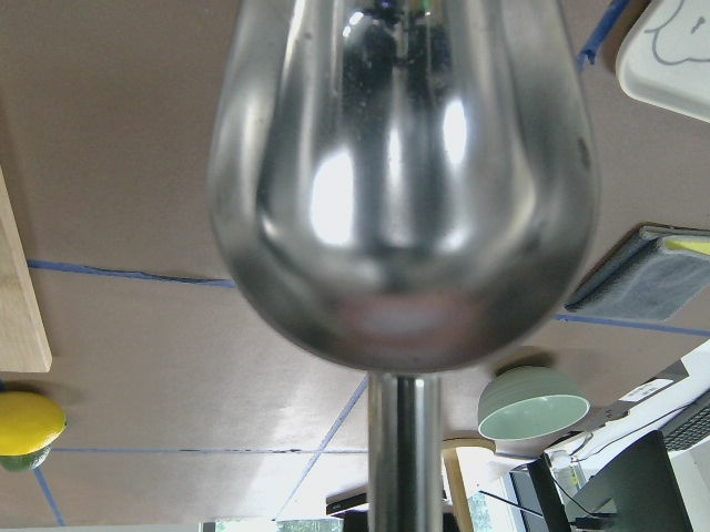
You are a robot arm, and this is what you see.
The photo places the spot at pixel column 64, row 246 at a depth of 15 inches.
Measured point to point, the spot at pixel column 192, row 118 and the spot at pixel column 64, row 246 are 6 inches apart.
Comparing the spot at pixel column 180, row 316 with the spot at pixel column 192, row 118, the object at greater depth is the spot at pixel column 180, row 316.
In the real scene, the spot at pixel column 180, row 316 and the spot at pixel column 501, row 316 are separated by 17 inches, point to point.
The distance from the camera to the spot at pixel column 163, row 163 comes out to 13 inches.
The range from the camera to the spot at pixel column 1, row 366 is 19 inches.
